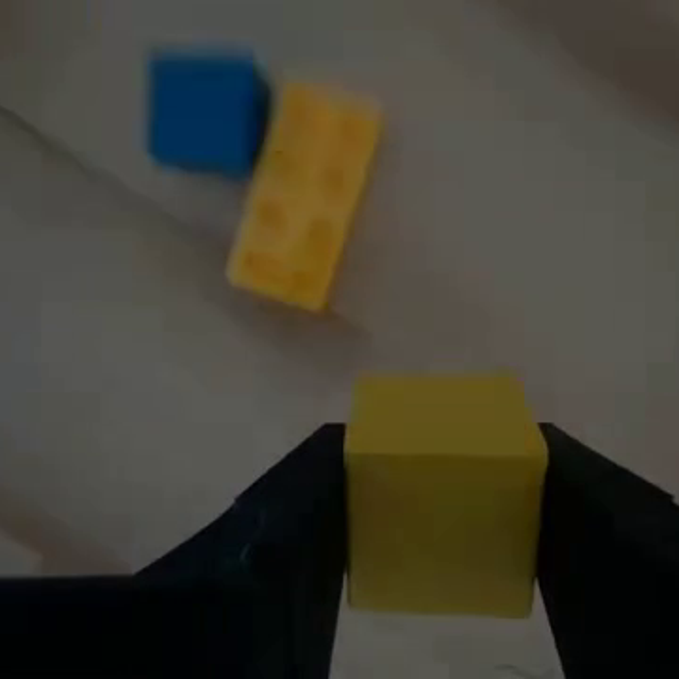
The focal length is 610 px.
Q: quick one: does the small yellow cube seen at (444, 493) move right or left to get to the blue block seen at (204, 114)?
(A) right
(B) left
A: (B)
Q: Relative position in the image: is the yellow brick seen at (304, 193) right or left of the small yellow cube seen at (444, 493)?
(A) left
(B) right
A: (A)
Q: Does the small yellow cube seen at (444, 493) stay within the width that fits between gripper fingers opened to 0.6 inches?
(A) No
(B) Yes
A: (A)
